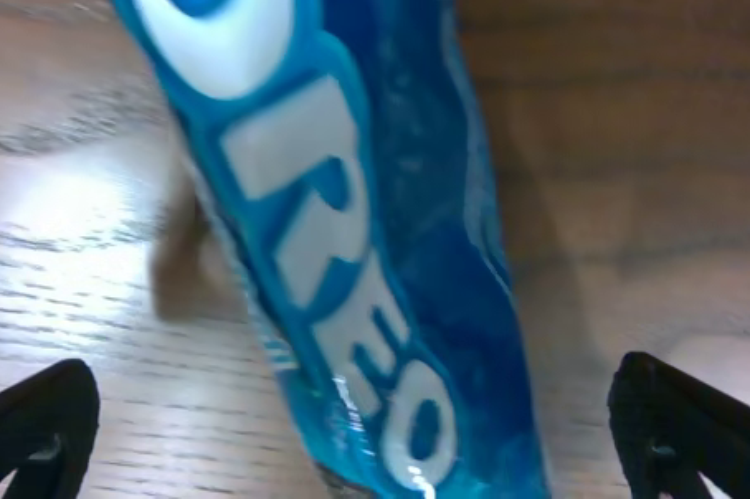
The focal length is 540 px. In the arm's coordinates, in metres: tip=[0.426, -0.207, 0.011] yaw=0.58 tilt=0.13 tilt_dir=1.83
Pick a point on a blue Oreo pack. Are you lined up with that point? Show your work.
Blue Oreo pack: pixel (281, 0)
Going straight down, the gripper lands at: (347, 395)
Error right in the picture ≈ -0.008 m
Error up in the picture ≈ 0.064 m
Picture right, in the arm's axes = (cos(yaw), sin(yaw)) = (cos(0.58), sin(0.58)) = (0.836, 0.548)
Picture up, in the arm's axes = (-sin(yaw), cos(yaw)) = (-0.548, 0.836)
Move = error right × picture right + error up × picture up = -0.008 × (0.836, 0.548) + 0.064 × (-0.548, 0.836) = (-0.042, 0.049) m
Target = tip + move = (0.426, -0.207) + (-0.042, 0.049) = (0.384, -0.158) m
Length of the move = √((-0.042)² + 0.049²) = 0.065 m
Lined up (within 0.02 m)? 0.065 ≥ 0.02, so no
